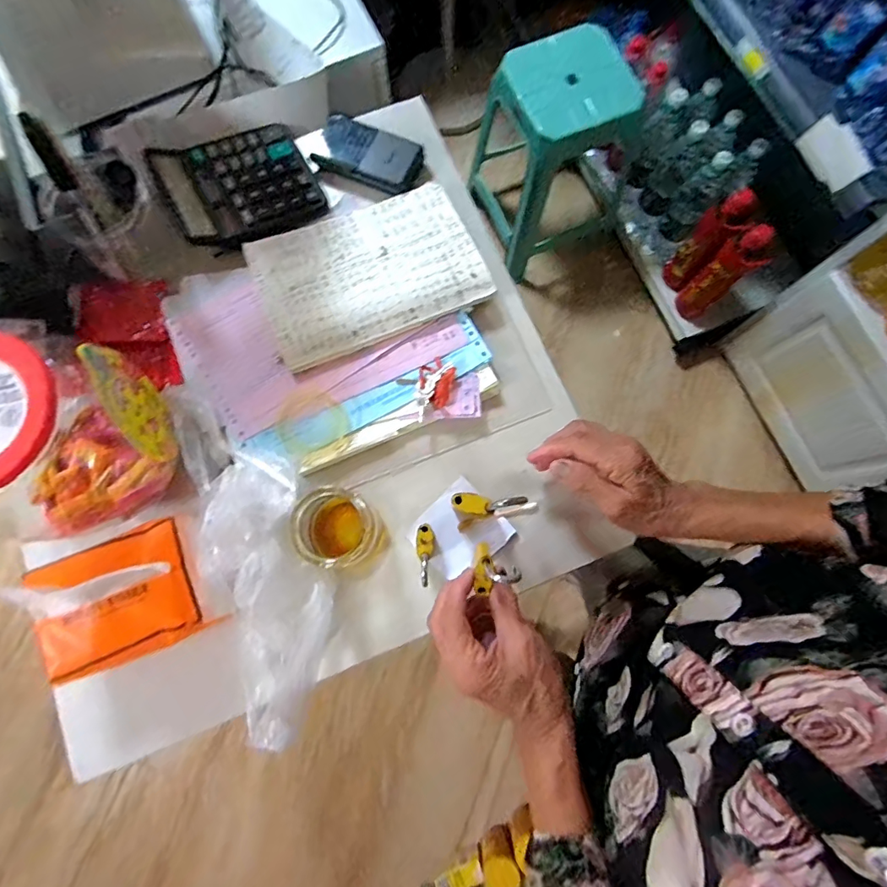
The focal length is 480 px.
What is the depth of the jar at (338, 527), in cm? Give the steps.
Edges: (290, 528), (385, 528)
Physical size ≈ 7.7 cm
Apparent size = 385 − 290 = 95 px
Depth = focal length × physical size / apparent size = 480 × 7.7 / 95 = 38.9 cm
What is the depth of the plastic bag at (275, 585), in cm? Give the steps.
Edges: (223, 472), (296, 730)
Physical size ≈ 21.0 cm
Apparent size = √((296 − 223)² + (730 − 472)²) = 268 px
Depth = focal length × physical size / apparent size = 480 × 21.0 / 268 = 37.6 cm
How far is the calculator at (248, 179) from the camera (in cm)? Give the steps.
Edges: (168, 210), (306, 161)
Physical size ≈ 14.6 cm
Apparent size = √((306 − 168)² + (210 − 161)²) = 146 px
Depth = focal length × physical size / apparent size = 480 × 14.6 / 146 = 48.0 cm
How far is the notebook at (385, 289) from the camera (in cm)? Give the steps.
Edges: (265, 314), (471, 236)
Physical size ≈ 20.7 cm
Apparent size = √((471 − 265)² + (314 − 236)²) = 220 px
Depth = focal length × physical size / apparent size = 480 × 20.7 / 220 = 45.2 cm
